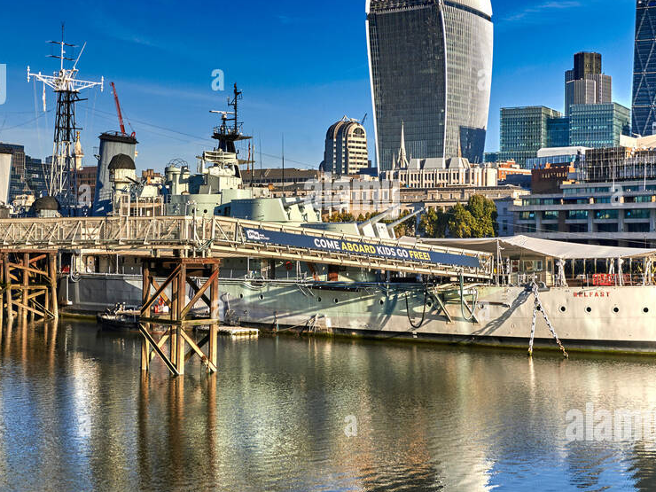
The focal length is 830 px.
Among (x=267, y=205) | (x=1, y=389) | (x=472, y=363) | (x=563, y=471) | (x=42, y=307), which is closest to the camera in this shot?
(x=563, y=471)

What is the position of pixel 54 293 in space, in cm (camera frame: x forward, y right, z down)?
(6853, -2225, 390)

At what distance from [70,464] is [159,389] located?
1205 cm

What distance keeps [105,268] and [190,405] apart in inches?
1788

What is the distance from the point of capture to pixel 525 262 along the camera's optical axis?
58.0 m

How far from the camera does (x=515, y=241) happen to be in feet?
185

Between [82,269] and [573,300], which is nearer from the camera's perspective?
[573,300]

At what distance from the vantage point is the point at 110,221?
42.0 m

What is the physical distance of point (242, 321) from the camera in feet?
204

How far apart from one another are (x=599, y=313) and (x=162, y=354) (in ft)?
83.6

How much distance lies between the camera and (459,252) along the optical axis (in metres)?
51.8

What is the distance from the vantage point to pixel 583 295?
4908 cm

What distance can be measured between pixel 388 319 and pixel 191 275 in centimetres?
1741

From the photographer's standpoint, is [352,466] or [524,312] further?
[524,312]

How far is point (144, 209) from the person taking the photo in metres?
73.3

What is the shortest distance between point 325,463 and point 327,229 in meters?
30.0

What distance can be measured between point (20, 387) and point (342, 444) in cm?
1831

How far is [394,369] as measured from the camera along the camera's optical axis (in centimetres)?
4493

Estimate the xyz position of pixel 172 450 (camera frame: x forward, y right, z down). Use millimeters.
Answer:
(28411, -5255, 6931)

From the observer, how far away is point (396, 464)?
26883mm

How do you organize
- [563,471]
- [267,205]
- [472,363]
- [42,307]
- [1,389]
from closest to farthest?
[563,471]
[1,389]
[472,363]
[267,205]
[42,307]

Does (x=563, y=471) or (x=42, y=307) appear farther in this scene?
(x=42, y=307)

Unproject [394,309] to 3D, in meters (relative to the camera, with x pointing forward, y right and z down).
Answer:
(55.54, 4.43, 4.27)
